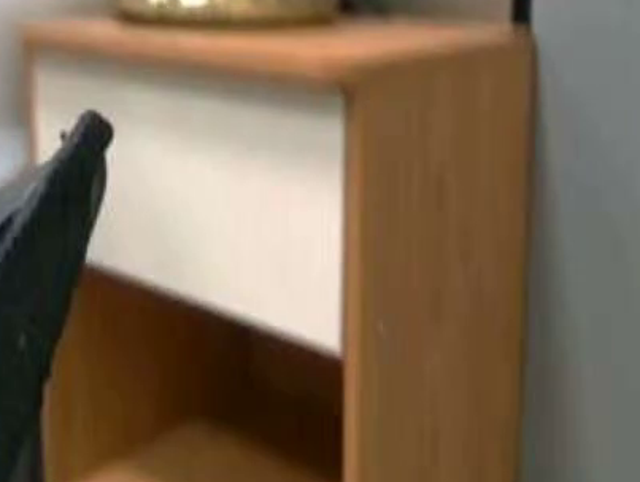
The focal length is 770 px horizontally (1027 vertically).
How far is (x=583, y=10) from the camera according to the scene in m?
0.667

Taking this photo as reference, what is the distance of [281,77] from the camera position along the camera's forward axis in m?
0.510

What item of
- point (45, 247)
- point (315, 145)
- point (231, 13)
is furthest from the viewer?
point (231, 13)

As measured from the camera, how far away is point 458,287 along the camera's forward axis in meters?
0.634

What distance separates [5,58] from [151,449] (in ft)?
1.161

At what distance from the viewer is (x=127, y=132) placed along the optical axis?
638 mm

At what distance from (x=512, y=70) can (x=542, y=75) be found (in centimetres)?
5.1

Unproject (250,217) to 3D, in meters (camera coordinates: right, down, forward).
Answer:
(-0.048, -0.013, 0.561)

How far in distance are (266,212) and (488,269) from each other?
0.228 m

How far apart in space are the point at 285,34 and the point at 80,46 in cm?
16.8

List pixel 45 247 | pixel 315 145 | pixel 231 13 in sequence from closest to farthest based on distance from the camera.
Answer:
pixel 45 247, pixel 315 145, pixel 231 13

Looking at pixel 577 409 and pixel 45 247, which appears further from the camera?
pixel 577 409

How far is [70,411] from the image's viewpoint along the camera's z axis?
806 mm

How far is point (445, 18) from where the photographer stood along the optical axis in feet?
2.504

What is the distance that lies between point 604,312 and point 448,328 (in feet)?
0.574

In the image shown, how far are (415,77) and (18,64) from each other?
15.24 inches

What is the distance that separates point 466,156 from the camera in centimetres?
61.9

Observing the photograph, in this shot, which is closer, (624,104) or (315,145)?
(315,145)

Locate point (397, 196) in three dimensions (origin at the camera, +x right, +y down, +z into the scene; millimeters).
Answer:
(56, -23, 541)

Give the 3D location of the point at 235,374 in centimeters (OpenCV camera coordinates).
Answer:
(-10.1, 12.4, 98.5)

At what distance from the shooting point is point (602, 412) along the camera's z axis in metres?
0.717

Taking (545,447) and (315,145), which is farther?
(545,447)

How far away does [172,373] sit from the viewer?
2.962ft
